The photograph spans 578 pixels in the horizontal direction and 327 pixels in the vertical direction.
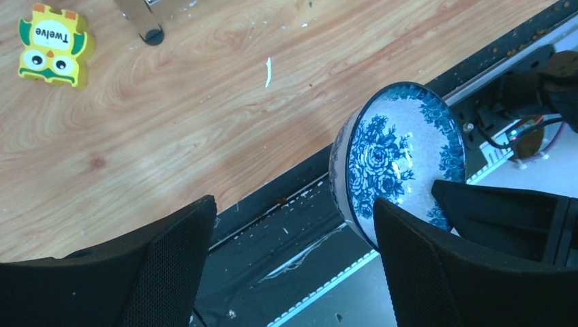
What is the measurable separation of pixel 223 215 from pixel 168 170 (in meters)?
0.079

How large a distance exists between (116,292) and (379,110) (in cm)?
19.2

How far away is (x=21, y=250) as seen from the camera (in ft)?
0.966

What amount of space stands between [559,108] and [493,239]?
239 mm

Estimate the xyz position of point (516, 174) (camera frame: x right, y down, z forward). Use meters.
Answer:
(0.335, 0.011, 0.437)

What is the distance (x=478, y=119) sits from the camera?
1.332 feet

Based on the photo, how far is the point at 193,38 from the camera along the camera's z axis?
316 millimetres

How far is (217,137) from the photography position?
33.1 centimetres

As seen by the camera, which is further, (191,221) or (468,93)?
(468,93)

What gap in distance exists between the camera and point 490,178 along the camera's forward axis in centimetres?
42.7

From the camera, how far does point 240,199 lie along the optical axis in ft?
1.127

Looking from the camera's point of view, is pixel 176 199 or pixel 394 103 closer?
pixel 394 103

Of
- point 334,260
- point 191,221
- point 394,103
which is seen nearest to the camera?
point 191,221

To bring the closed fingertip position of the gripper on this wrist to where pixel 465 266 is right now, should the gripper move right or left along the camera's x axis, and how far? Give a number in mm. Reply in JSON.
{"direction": "right", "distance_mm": 42}

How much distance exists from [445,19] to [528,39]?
0.499 feet

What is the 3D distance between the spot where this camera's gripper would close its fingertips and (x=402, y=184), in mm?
127

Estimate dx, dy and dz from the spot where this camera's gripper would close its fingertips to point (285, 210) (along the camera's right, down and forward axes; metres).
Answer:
(-0.009, 0.035, 0.209)

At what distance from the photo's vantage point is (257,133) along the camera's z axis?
342 mm

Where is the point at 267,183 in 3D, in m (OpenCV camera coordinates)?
(-0.032, 0.020, 0.351)

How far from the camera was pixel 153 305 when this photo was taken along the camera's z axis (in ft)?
0.283

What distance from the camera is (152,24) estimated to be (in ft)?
0.980

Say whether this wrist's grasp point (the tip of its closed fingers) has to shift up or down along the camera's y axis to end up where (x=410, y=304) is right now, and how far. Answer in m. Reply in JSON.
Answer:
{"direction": "down", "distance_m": 0.030}

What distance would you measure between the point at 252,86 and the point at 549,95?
0.332m

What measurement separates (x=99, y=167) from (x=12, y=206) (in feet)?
0.284

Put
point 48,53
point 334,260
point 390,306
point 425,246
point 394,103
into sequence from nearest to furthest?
point 425,246 < point 394,103 < point 48,53 < point 334,260 < point 390,306

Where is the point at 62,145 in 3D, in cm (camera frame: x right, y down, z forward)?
(-23.5, -2.1, 29.5)

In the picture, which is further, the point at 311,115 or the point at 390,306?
the point at 390,306
